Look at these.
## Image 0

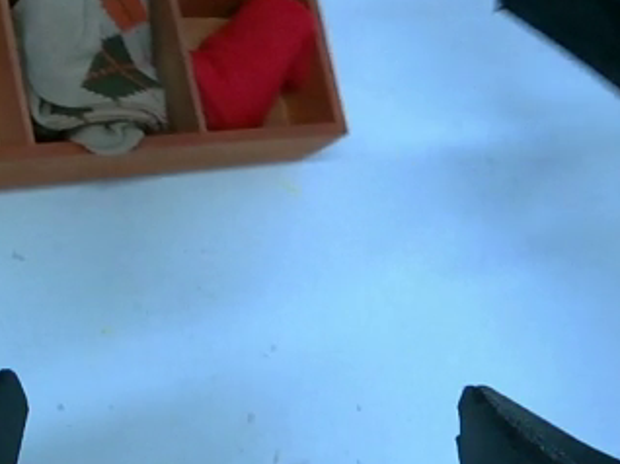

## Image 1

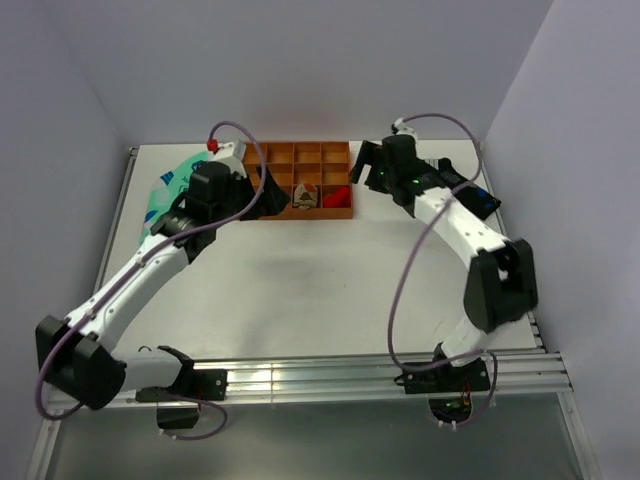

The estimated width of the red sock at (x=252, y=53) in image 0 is 5 centimeters.
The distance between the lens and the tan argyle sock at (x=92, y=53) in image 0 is 33 centimeters.
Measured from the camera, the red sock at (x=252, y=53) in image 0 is 40 centimeters away.
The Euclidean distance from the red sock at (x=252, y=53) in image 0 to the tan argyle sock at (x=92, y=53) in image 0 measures 10 centimeters.
